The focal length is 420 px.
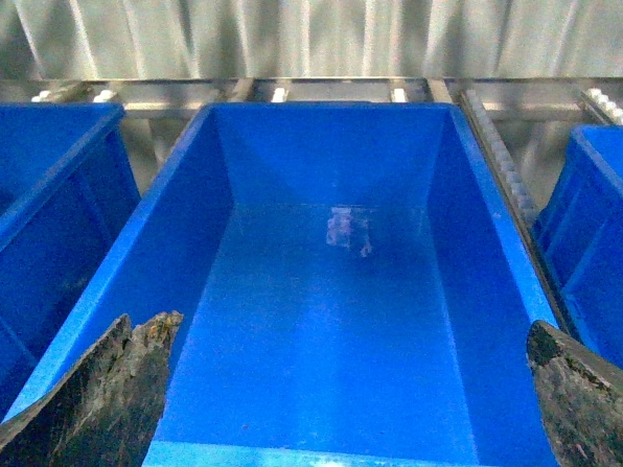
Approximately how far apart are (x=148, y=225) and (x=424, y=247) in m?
0.39

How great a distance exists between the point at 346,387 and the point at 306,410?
0.05 metres

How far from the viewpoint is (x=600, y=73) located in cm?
103.2

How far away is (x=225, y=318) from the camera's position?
512mm

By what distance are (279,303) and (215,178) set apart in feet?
0.69

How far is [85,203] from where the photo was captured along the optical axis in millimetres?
538

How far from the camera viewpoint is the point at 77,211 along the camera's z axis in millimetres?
521

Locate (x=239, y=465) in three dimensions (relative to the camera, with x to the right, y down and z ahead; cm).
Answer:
(-3.8, 12.4, 21.9)

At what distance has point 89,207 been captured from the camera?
0.55 metres

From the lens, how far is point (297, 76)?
1.15 metres

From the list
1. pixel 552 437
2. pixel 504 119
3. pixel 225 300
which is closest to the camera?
pixel 552 437

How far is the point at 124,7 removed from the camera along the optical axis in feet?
3.53

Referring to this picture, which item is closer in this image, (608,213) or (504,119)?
(608,213)

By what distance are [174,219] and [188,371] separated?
16.6 centimetres

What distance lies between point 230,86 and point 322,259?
2.410 ft

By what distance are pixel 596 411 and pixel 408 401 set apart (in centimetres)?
37.3

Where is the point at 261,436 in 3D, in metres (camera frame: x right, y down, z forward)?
(-0.048, 0.195, 0.396)

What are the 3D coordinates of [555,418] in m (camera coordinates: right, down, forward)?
(0.052, 0.040, 0.087)

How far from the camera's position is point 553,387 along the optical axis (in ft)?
0.29

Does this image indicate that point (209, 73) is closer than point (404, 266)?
No

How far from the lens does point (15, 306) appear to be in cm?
42.0

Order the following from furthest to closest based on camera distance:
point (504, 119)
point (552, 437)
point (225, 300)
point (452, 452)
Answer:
point (504, 119) > point (225, 300) > point (452, 452) > point (552, 437)

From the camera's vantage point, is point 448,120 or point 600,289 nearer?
point 600,289
